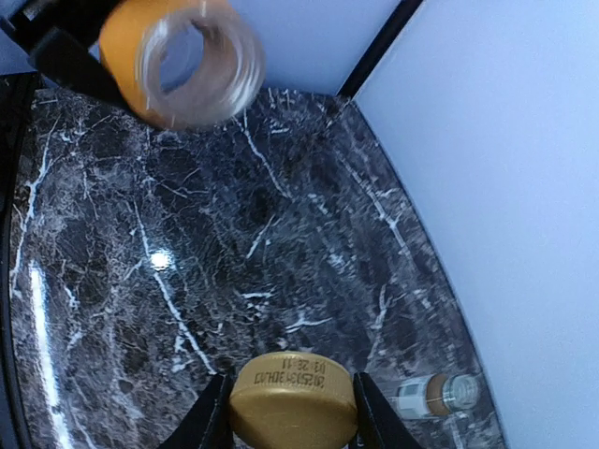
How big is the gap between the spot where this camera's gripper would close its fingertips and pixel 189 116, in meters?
0.094

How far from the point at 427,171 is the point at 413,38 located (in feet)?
1.003

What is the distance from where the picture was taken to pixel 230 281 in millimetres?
406

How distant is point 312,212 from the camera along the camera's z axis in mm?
518

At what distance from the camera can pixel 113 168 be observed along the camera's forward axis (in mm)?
409

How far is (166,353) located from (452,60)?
698 mm

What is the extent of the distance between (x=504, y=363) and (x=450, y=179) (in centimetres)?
38.7

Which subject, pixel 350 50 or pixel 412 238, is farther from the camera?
pixel 350 50

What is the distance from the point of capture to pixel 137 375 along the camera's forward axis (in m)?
0.302

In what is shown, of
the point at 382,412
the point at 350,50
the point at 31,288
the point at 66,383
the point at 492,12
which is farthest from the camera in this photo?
the point at 350,50

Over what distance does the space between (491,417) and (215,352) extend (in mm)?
539

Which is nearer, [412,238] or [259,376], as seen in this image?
[259,376]

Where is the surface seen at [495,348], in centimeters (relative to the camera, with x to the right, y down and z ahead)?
(40.3, 24.2, 51.0)

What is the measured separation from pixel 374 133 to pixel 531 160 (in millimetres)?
392

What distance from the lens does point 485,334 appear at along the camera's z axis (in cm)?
53.2

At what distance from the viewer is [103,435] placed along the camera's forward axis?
0.252 m

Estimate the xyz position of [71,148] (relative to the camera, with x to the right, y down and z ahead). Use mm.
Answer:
(-327, -115, 393)

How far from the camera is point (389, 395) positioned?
34.2 cm

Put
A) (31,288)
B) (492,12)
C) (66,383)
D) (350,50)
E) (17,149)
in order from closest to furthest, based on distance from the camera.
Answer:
1. (66,383)
2. (31,288)
3. (17,149)
4. (492,12)
5. (350,50)

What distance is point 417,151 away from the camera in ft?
2.116

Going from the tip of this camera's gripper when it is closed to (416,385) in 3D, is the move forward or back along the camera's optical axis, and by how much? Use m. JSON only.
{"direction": "forward", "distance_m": 0.218}

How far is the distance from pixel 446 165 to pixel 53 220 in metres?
0.681

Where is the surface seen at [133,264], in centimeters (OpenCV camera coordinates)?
(-19.4, 4.8, 36.2)

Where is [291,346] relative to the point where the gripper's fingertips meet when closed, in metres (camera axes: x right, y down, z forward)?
(0.001, 0.104, 0.301)

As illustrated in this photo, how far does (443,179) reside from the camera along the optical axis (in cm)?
60.1

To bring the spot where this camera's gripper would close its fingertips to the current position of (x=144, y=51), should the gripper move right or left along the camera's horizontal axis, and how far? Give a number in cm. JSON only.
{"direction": "left", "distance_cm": 4.8}

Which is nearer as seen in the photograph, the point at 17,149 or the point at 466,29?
the point at 17,149
